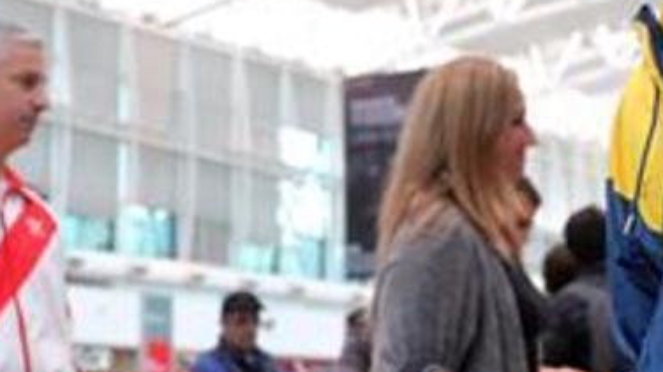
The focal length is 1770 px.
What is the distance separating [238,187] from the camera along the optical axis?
31019 mm

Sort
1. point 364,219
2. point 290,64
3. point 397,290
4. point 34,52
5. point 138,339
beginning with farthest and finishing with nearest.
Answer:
point 290,64 > point 138,339 > point 364,219 > point 34,52 > point 397,290

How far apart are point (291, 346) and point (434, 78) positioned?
2849 cm

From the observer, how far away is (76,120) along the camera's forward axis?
27.4 meters

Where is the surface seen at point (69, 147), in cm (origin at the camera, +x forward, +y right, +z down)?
(2724, -401, -59)

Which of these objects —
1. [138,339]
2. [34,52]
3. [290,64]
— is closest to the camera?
[34,52]

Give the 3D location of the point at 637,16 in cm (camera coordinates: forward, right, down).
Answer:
(200, 35, -19)

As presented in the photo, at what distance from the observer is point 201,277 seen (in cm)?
2920

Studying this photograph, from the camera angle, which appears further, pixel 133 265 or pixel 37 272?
pixel 133 265

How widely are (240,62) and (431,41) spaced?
17.3ft

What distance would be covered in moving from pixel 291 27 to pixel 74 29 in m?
6.70

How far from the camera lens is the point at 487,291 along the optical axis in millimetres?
3166

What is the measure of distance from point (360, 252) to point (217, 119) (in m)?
16.6

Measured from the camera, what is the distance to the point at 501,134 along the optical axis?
329 centimetres

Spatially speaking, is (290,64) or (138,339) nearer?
(138,339)

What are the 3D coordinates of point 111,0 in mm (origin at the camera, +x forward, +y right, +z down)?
(28607, -3524, -2973)

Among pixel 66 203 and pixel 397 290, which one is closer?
pixel 397 290

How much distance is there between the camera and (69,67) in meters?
27.7

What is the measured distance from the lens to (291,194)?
3244 cm

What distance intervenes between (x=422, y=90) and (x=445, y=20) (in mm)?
31849

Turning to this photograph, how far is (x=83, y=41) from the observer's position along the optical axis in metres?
27.9

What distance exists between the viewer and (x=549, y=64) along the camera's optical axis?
4032 centimetres

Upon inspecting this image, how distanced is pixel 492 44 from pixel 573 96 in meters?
7.05
